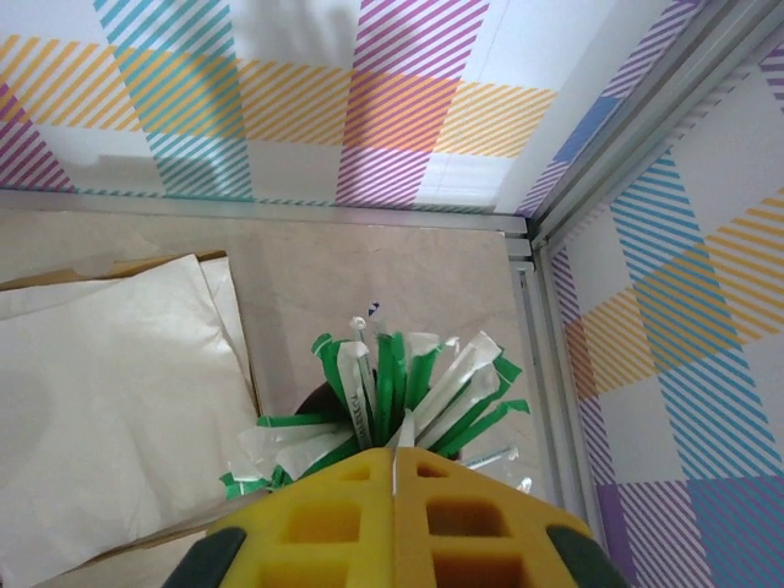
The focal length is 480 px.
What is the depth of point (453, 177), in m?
0.508
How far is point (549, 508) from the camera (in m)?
0.067
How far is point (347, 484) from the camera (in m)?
0.075
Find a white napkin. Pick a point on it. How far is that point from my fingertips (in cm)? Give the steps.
Where the fingertips would meet: at (394, 477), depth ≈ 9.3 cm
White napkin: at (126, 407), depth ≈ 37.6 cm
Ahead = object depth − fingertip depth = 37.6 − 9.3 = 28.3 cm
Right of the fingertips ≈ -20.6 cm
Down from the fingertips ≈ 5.3 cm
Straight-line distance = √(ahead² + right² + down²) = √(28.3² + (-20.6)² + 5.3²) = 35.4 cm
